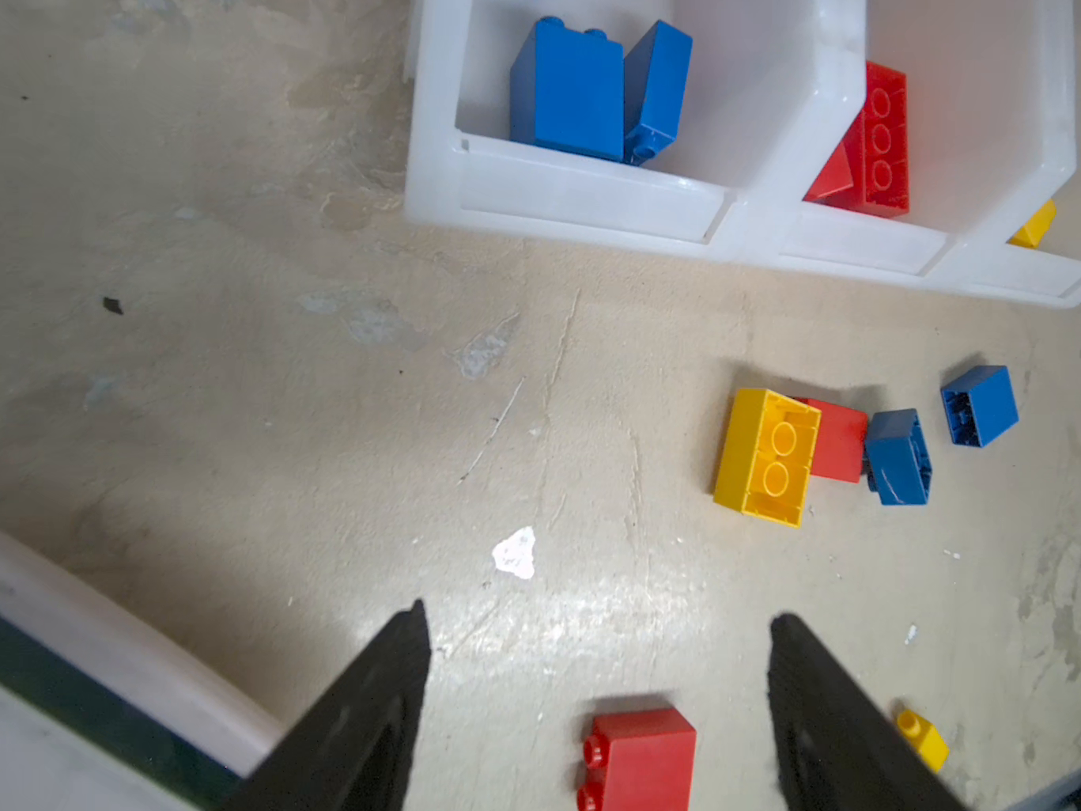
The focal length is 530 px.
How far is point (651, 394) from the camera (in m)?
0.224
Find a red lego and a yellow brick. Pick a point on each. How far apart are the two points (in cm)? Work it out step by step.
Red lego: pixel (639, 748), depth ≈ 19.9 cm
Yellow brick: pixel (771, 431), depth ≈ 22.3 cm
Offset across the image ≈ 12.1 cm
Depth offset = 22.3 - 19.9 = 2.4 cm
Distance = √(offset across the image² + depth offset²) = √(12.1² + 2.4²) = 12.3 cm
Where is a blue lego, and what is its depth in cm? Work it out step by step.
Location: (977, 399)
Edge pixels: (946, 414), (1014, 398)
Span in the image = √((1014 - 946)² + (414 - 398)²) = 70 px
Real span ≈ 4.0 cm
Distance = focal length · real span / span in the image = 530 · 4.0 / 70 = 30.3 cm
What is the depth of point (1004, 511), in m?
0.322
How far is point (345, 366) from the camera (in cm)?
17.7
